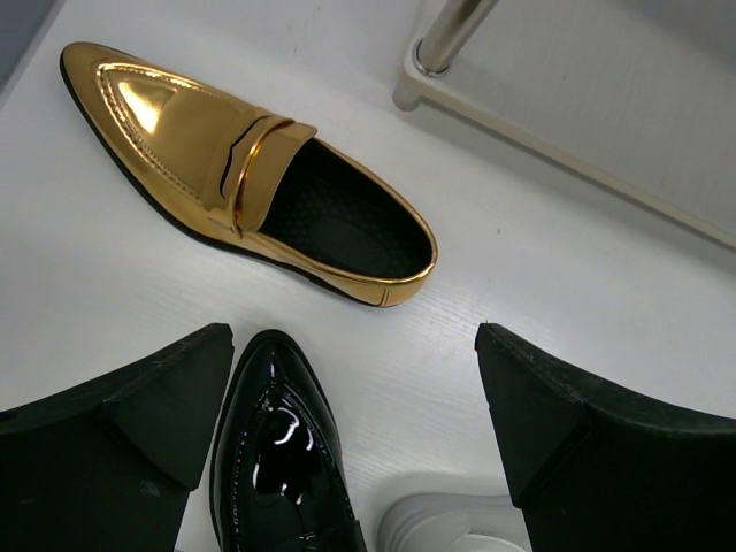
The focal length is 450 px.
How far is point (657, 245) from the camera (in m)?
0.433
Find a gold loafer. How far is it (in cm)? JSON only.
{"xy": [242, 175], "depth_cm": 28.1}
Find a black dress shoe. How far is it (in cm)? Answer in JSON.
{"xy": [280, 499], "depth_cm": 28.6}
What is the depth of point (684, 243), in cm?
43.9
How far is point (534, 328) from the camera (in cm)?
40.2
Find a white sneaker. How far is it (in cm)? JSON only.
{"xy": [422, 522], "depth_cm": 34.7}
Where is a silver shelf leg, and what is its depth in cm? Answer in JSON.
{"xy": [458, 20], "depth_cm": 26.7}
